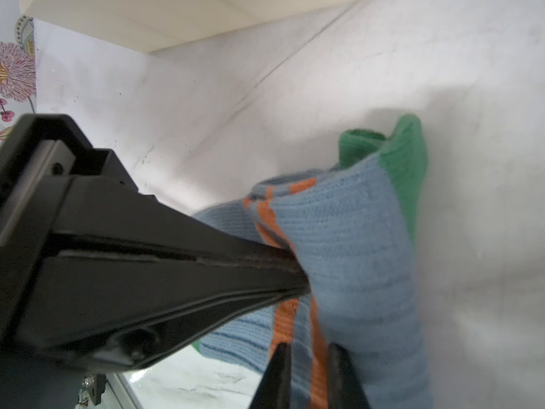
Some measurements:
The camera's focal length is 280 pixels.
1. What's the z-distance of the socks at (348, 245) from the camera? Tell me briefly.
That's 0.074m.
2. Quick one: how much further out is the spot at pixel (220, 305) than the spot at pixel (292, 229)? Tell me briefly.
About 0.026m further away.
3. Using depth, how far is the spot at pixel (493, 153) from the socks at (348, 245)? Tell me briefly.
Close to 0.051m.
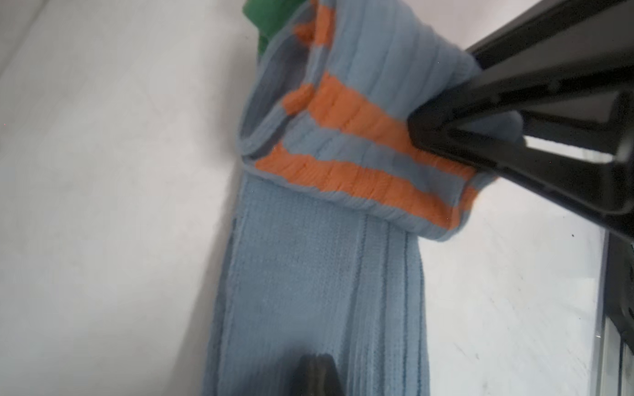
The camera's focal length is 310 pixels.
4. What's the z-distance of the socks at (311, 274) from the camera? Tell me briefly.
That's 0.105m.
5. Quick one: how much further out is the spot at pixel (484, 220) than the spot at pixel (382, 147)? Tell me briefly.
About 0.068m further away.
6. Using depth, how far is the spot at pixel (382, 147) from the socks at (311, 274)? Tell me briefly.
Close to 0.048m.
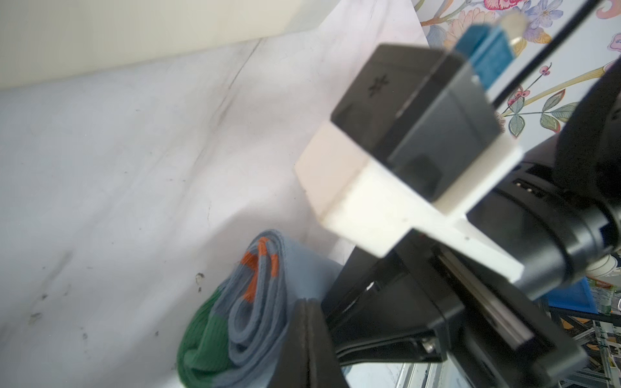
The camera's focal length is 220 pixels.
7. What's the z-distance of the socks at (245, 312) from the camera? Tell me briefly.
That's 0.107m.
8. Using depth, how far is the spot at pixel (563, 58) from the socks at (245, 312)? Tell me briefly.
Close to 0.708m.
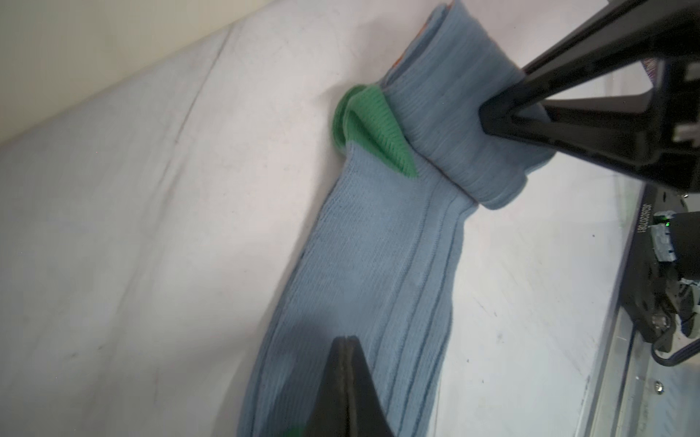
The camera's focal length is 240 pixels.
9. What's the z-distance of the spot at pixel (489, 185) from the camera? Tell me briefly.
That's 0.131m.
10. Using depth, how far is the spot at pixel (489, 185) from the spot at pixel (227, 297)? Tell me briefly.
Close to 0.136m.
